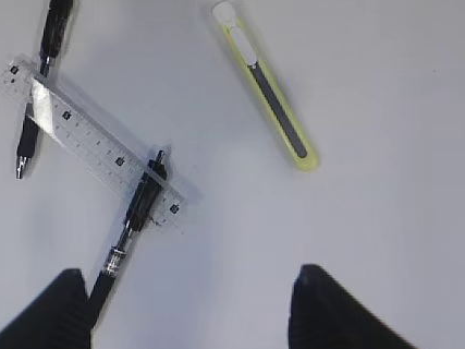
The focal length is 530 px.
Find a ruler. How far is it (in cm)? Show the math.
Pixel: (61, 115)
Endpoints: (9, 65), (182, 216)
Apparent span = sqrt((182 - 9)^2 + (216 - 65)^2) = 230 px
Actual span: about 16.2 cm
Distance = focal length * actual span / apparent span = 530 * 16.2 / 230 = 37.3 cm
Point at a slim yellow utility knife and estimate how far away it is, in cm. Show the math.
Pixel: (265, 84)
Endpoints: (219, 2), (312, 169)
Apparent span = sqrt((312 - 219)^2 + (169 - 2)^2) = 191 px
Actual span: about 12.9 cm
Distance = focal length * actual span / apparent span = 530 * 12.9 / 191 = 35.8 cm
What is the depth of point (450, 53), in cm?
35.3
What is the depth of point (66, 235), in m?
0.38
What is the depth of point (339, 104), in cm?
36.0
